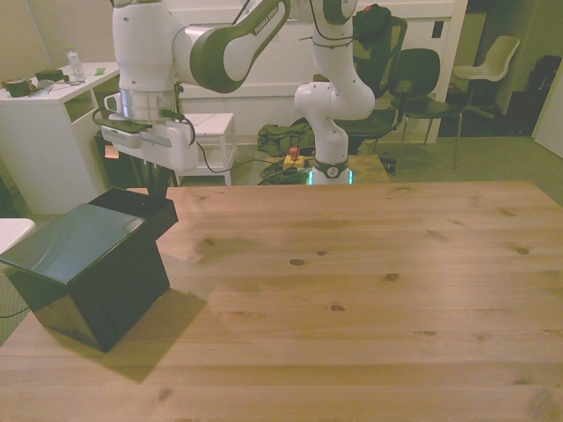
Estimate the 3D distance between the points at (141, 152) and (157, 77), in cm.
13.9
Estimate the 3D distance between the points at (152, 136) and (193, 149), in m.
0.080
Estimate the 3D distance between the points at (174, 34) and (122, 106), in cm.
14.6
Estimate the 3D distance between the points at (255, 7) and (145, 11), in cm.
18.2
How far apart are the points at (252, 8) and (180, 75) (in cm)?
16.5
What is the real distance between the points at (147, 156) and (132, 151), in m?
0.041
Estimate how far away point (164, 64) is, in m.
0.544
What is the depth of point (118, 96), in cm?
56.6
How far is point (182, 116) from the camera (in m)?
0.550
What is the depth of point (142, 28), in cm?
50.4
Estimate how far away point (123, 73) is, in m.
0.538
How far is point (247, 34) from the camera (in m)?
0.558
